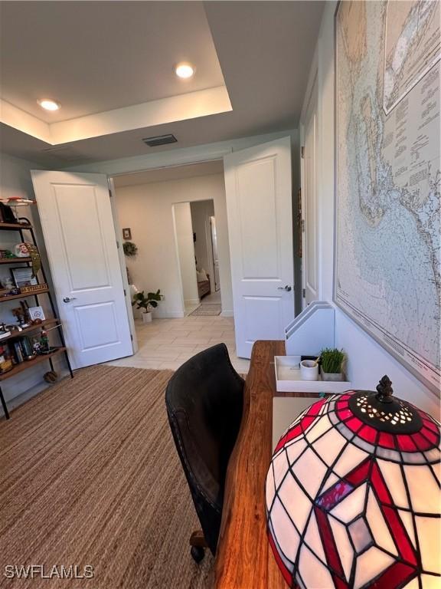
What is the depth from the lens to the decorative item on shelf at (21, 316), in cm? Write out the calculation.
Edge pixels: (19, 302), (29, 323)
Actual span across the view: about 23.9 cm
Apparent span = sqrt((29 - 19)^2 + (323 - 302)^2) = 23 px
Focal length: about 250 px
Depth = focal length * actual span / apparent span = 250 * 23.9 / 23 = 259.8 cm
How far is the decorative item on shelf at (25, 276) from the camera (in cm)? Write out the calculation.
Edge pixels: (11, 277), (37, 277)
Actual span across the view: about 26.8 cm
Apparent span = 37 - 11 = 26 px
Depth = focal length * actual span / apparent span = 250 * 26.8 / 26 = 257.7 cm
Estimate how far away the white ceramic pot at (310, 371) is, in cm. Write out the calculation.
Edge pixels: (309, 359), (309, 381)
Actual span across the view: about 8.8 cm
Apparent span = 381 - 359 = 22 px
Depth = focal length * actual span / apparent span = 250 * 8.8 / 22 = 100.0 cm
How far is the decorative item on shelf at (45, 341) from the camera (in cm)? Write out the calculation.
Edge pixels: (42, 329), (45, 354)
Actual span across the view: about 27.2 cm
Apparent span = sqrt((45 - 42)^2 + (354 - 329)^2) = 25 px
Depth = focal length * actual span / apparent span = 250 * 27.2 / 25 = 272.0 cm
